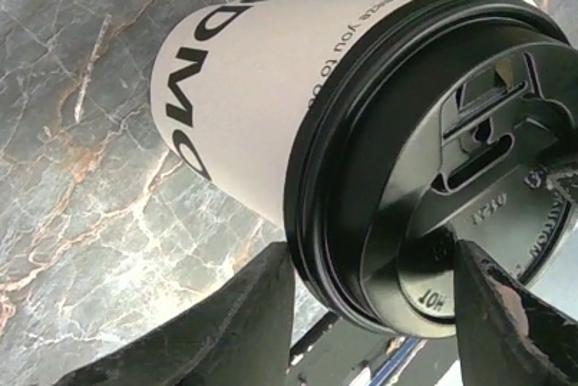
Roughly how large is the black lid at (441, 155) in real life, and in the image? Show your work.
Actual size ≈ 8.5 cm
Edge pixels: (358, 323), (519, 1)
Size in pixels = √((519 − 358)² + (323 − 1)²) = 360 px
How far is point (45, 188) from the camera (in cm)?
19.0
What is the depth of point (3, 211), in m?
0.183
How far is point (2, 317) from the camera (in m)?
0.190
